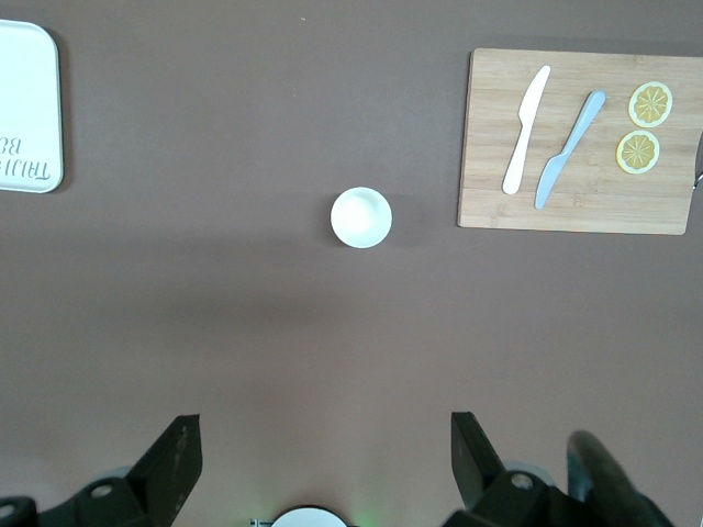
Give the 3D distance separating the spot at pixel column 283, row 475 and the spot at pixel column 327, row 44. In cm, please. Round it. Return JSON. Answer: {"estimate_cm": 66}
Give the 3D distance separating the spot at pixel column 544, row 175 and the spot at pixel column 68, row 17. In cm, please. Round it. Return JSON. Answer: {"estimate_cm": 68}
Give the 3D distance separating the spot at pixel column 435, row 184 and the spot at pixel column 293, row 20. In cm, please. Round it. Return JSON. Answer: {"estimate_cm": 29}
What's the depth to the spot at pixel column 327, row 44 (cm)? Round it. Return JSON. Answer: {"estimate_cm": 57}
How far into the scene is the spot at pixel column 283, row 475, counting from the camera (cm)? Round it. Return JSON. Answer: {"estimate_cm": 70}
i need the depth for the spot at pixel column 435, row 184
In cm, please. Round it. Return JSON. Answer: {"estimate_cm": 61}
